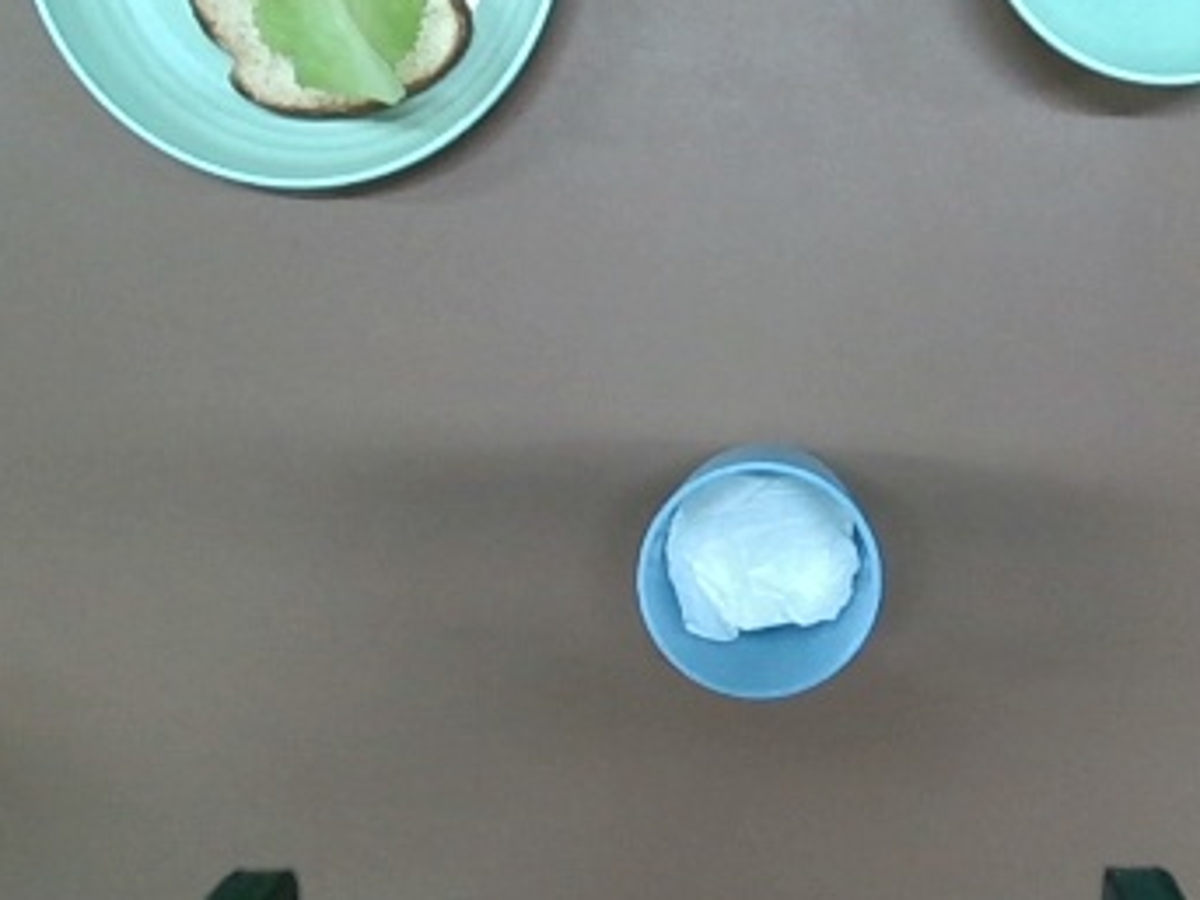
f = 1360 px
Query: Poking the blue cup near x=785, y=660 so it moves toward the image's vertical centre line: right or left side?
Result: right
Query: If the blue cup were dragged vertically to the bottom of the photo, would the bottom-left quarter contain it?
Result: no
